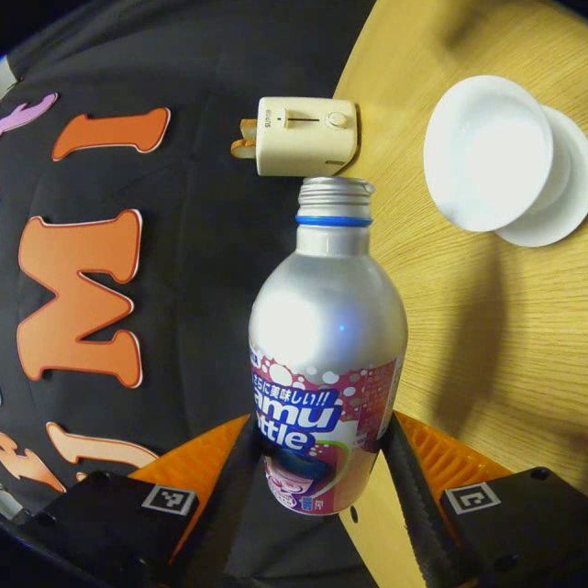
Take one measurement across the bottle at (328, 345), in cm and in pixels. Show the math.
Actual size: about 5.4 cm
Edges: (250, 345), (405, 345)
Apparent size = 405 - 250 = 155 px
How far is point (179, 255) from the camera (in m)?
0.499
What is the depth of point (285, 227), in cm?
56.9
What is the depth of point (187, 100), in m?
0.426
